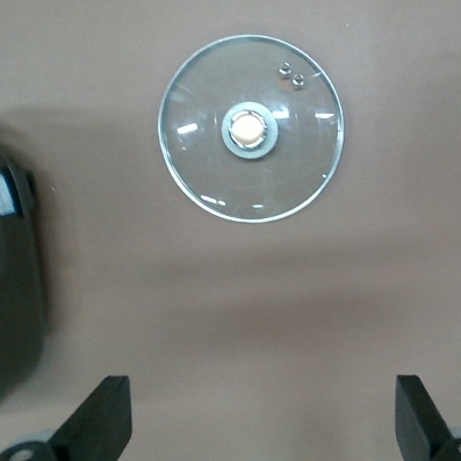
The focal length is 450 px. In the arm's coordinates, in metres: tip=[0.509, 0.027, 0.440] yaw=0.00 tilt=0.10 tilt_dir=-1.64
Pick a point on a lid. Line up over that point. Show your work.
Lid: pixel (251, 116)
Spot straight below the gripper: (287, 199)
Offset right in the image ≈ -0.040 m
Offset up in the image ≈ 0.108 m
Image right, in the arm's axes = (cos(yaw), sin(yaw)) = (cos(0.00), sin(0.00)) = (1.000, 0.000)
Image up, in the arm's axes = (-sin(yaw), cos(yaw)) = (0.000, 1.000)
Move = offset right · image right + offset up · image up = -0.040 · (1.000, 0.000) + 0.108 · (0.000, 1.000) = (-0.040, 0.108) m
Goal = tip + move = (0.509, 0.027) + (-0.040, 0.108) = (0.469, 0.135) m
Distance to move = √((-0.040)² + 0.108²) = 0.115 m
Lined up before the move (within 0.02 m)? 0.115 ≥ 0.02, so no
